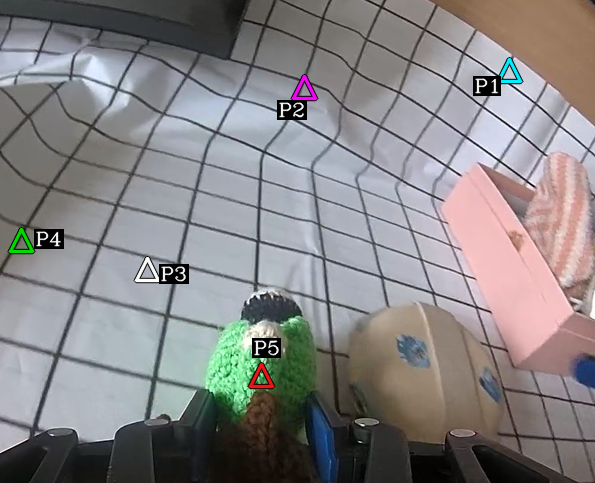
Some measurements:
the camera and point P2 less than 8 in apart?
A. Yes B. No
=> B. No
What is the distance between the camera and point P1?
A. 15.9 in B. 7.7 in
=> A. 15.9 in
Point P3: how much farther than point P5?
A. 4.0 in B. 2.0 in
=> A. 4.0 in
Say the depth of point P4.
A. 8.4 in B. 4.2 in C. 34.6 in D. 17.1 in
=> A. 8.4 in
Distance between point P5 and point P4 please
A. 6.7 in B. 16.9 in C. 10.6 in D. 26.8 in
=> A. 6.7 in
